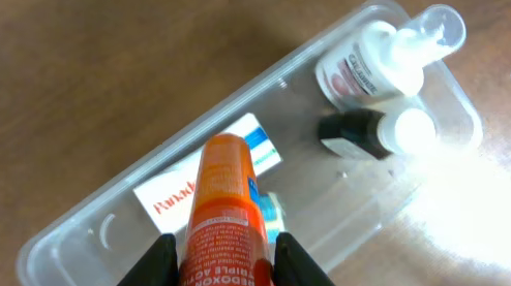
Q1. Does dragging the white cap at x=407, y=127 rightward take it away from the middle of the image?
[A] yes [B] no
A1. [A]

Q2. If the image is split into two equal columns numbered 0 and 1 from the left, which holds the white cap at x=407, y=127, column 1 or column 0?
[A] column 1 [B] column 0
A2. [A]

